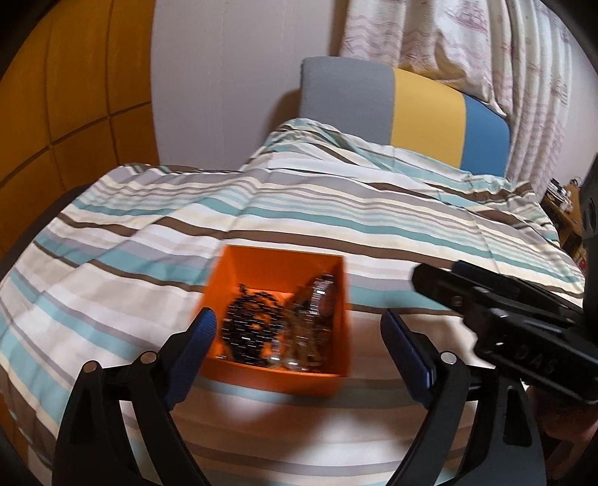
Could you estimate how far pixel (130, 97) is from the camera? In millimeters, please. 783 mm
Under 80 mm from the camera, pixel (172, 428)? yep
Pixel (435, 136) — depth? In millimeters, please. 773 mm
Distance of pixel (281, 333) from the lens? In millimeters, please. 166 mm
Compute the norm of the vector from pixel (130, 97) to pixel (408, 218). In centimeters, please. 141.1 cm
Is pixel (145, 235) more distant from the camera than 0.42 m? nope
